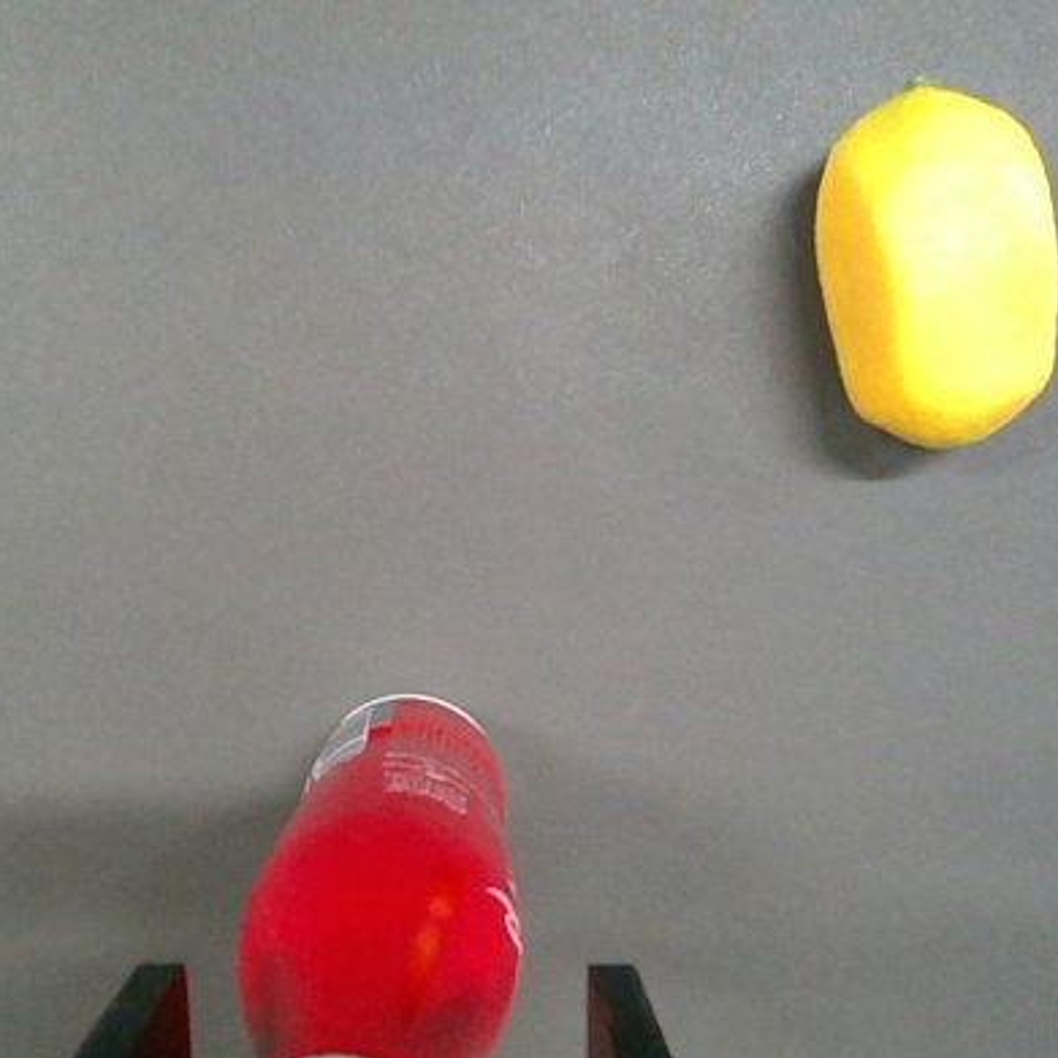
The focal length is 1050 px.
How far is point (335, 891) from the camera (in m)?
0.166
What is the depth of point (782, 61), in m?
0.271
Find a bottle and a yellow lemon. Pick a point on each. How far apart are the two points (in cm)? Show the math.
Bottle: pixel (381, 937), depth ~ 15.7 cm
Yellow lemon: pixel (934, 202), depth ~ 23.5 cm
Offset across the image ~ 18.9 cm
Depth offset = 23.5 - 15.7 = 7.8 cm
Distance = sqrt(offset across the image**2 + depth offset**2) = sqrt(18.9**2 + 7.8**2) = 20.4 cm
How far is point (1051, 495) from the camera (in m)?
0.289
